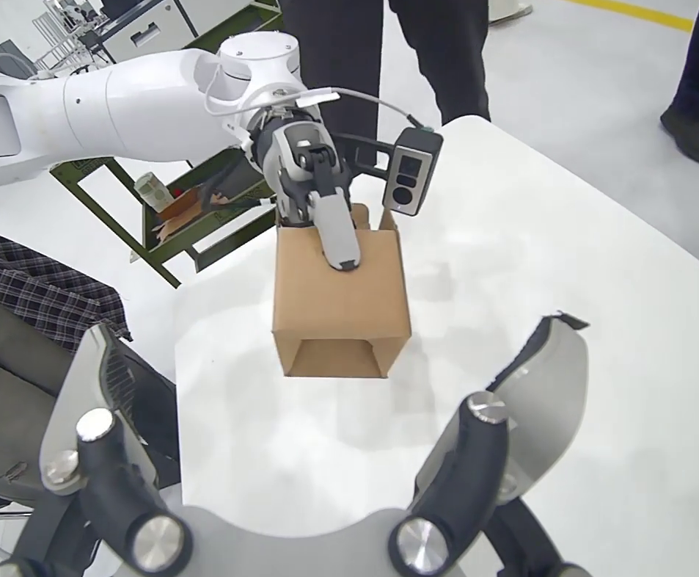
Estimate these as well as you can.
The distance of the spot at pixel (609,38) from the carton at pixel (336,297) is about two hundred thirteen centimetres.
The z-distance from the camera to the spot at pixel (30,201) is two hundred ninety-two centimetres.
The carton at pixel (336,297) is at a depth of twenty-one centimetres.
